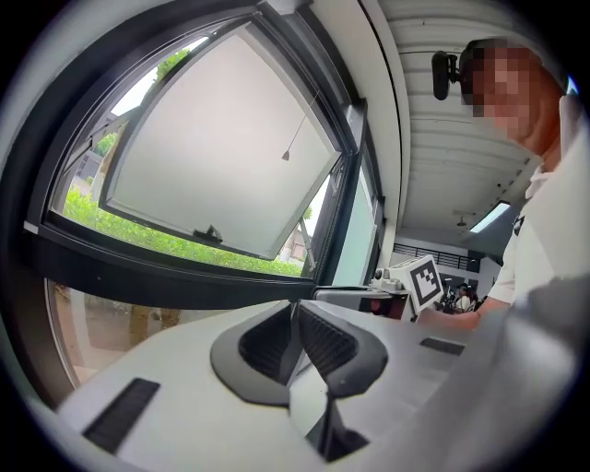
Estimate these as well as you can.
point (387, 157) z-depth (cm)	136.3
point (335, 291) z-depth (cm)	18.0
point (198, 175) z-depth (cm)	41.2
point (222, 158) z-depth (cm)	43.6
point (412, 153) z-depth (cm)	135.7
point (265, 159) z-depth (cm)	53.9
